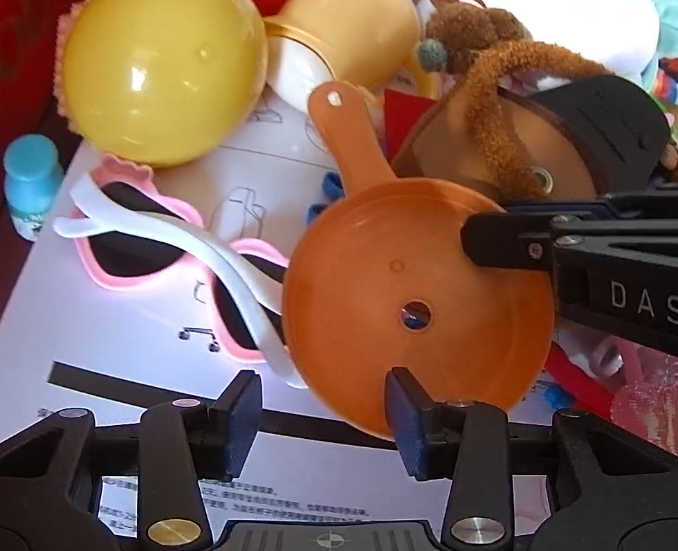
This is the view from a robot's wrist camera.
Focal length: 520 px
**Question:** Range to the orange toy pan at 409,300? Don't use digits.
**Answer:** one hundred seventy-nine millimetres

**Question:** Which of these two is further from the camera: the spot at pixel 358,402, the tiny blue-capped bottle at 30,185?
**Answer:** the tiny blue-capped bottle at 30,185

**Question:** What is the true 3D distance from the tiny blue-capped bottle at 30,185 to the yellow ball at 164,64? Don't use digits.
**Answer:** eighty-three millimetres

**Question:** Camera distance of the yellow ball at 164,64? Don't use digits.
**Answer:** one hundred eighty-four millimetres

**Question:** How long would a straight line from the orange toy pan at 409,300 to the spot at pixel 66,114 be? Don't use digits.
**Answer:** one hundred seventy-one millimetres

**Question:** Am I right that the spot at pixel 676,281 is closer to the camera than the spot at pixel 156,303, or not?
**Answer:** yes

